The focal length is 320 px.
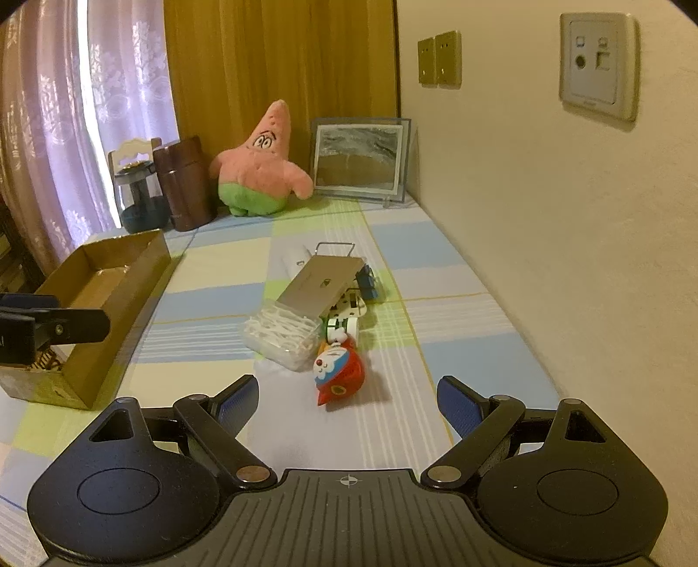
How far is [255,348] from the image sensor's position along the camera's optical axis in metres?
0.337

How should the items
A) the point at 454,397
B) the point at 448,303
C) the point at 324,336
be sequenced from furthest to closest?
the point at 448,303 > the point at 324,336 > the point at 454,397

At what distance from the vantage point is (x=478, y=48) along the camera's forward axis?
0.287 m

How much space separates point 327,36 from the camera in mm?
519

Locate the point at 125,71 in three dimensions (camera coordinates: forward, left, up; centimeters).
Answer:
(100.5, 108.4, 112.5)

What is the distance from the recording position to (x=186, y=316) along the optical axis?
0.401 meters

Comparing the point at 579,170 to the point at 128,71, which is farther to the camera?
the point at 128,71

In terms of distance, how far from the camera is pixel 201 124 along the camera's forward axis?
0.596 meters

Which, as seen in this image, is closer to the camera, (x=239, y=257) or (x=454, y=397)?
(x=454, y=397)

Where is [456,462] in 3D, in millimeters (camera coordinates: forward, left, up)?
(61, -23, -34)

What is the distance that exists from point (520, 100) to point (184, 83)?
26.01 inches

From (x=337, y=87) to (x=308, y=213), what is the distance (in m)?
0.294

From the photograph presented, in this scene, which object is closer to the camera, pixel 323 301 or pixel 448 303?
pixel 323 301

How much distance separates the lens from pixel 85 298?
449 mm

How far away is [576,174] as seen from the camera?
0.207 m

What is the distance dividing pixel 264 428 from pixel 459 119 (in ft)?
1.504

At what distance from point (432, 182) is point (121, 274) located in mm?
605

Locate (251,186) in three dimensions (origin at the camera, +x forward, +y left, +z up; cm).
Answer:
(57.6, 18.4, 22.1)

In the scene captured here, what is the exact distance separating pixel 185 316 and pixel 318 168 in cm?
43.1

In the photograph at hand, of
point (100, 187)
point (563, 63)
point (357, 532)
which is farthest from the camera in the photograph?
point (100, 187)

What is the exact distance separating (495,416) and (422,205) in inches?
23.78

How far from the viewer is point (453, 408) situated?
11.2cm

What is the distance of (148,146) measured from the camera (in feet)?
3.451
